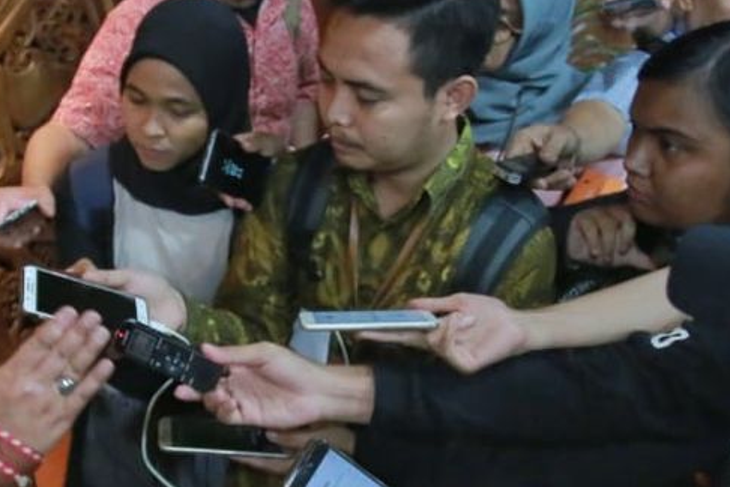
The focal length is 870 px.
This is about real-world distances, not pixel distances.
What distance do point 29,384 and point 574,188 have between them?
1088 millimetres

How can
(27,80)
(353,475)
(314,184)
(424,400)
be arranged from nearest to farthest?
(353,475) → (424,400) → (314,184) → (27,80)

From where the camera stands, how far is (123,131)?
1.69 metres

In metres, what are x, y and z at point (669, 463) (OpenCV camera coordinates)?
(0.37, 0.28, 1.17)

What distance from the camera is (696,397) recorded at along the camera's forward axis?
1122 mm

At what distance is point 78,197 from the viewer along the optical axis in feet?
5.03

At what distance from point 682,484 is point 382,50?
69 cm

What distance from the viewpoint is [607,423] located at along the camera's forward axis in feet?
3.76

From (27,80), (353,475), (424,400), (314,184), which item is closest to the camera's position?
(353,475)

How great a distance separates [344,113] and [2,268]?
4.34ft

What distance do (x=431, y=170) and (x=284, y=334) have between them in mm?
342

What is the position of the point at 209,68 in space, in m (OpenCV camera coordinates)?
(-0.26, -0.29, 1.43)

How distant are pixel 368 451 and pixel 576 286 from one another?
1.42 ft

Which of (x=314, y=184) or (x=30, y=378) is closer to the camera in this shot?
(x=30, y=378)

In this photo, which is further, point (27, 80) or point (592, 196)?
point (27, 80)

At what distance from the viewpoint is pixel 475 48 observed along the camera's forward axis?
1319 mm

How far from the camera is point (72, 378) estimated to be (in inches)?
40.7

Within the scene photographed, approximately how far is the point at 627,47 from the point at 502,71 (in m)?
1.47

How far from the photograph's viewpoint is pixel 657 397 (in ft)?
3.75

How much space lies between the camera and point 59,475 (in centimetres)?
224

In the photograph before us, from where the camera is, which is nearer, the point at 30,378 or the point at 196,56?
the point at 30,378

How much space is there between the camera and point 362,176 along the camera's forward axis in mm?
1315

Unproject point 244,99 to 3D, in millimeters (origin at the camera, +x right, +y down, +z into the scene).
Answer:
(-223, -258, 1559)
